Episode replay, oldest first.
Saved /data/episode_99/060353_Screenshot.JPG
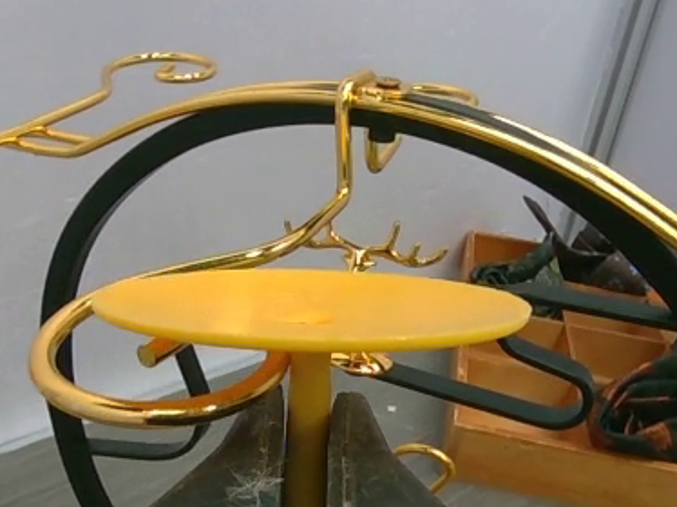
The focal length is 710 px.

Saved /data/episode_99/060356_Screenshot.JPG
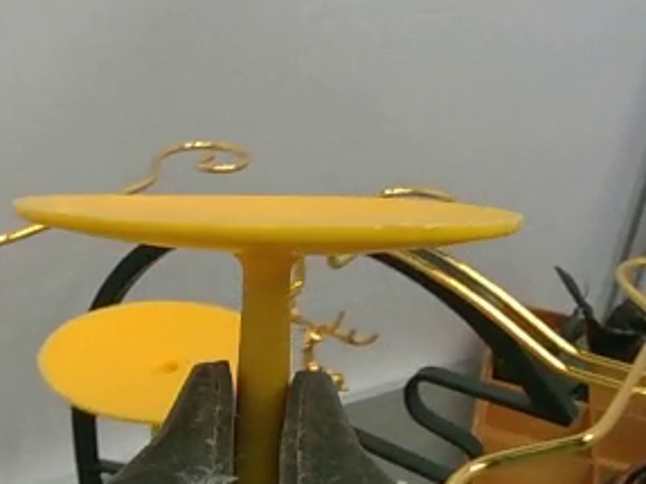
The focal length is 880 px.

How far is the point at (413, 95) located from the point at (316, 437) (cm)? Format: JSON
{"estimate_cm": 62.5}
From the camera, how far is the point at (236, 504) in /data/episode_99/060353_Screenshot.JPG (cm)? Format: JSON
{"estimate_cm": 8.4}
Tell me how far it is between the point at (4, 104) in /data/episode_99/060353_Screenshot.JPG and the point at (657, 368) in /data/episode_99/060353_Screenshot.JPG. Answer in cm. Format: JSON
{"estimate_cm": 44.9}
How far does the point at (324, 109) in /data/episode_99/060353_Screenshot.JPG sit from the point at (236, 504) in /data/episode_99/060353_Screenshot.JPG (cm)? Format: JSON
{"estimate_cm": 13.9}
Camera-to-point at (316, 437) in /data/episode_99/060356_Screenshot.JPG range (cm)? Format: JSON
{"estimate_cm": 10.8}
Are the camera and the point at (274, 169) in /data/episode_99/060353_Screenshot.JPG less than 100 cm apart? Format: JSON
{"estimate": true}
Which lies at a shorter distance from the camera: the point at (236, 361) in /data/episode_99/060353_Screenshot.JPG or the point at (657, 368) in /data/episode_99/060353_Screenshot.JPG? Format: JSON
{"estimate": "point at (657, 368) in /data/episode_99/060353_Screenshot.JPG"}
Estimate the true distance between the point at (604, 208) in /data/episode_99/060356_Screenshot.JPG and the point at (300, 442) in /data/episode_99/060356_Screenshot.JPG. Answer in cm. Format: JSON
{"estimate_cm": 89.4}
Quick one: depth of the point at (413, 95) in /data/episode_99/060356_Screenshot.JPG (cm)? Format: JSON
{"estimate_cm": 71.3}
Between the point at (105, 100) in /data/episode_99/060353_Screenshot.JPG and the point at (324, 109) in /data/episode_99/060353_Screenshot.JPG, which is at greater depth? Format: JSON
{"estimate": "point at (105, 100) in /data/episode_99/060353_Screenshot.JPG"}
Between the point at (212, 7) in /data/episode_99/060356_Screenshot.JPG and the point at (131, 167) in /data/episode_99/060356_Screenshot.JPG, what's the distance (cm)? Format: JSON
{"estimate_cm": 11.6}
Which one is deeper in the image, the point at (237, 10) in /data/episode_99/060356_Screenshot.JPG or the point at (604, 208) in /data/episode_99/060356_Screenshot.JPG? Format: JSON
{"estimate": "point at (604, 208) in /data/episode_99/060356_Screenshot.JPG"}
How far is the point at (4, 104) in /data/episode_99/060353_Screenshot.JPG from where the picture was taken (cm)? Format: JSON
{"estimate_cm": 40.4}
